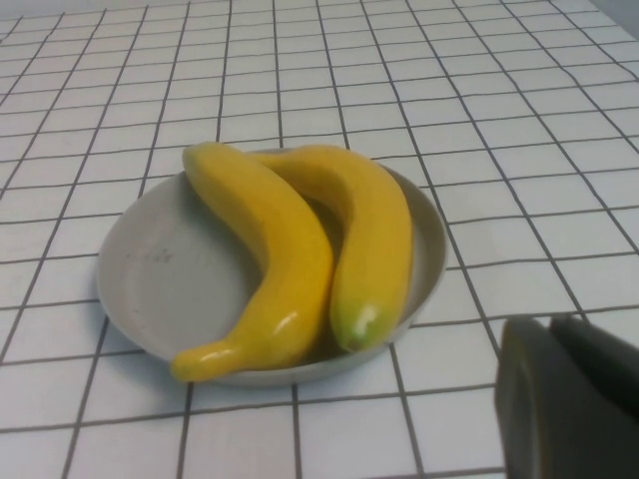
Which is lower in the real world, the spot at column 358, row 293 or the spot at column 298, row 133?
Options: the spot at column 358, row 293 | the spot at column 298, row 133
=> the spot at column 298, row 133
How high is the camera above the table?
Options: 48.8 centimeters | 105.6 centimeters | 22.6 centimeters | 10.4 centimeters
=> 22.6 centimeters
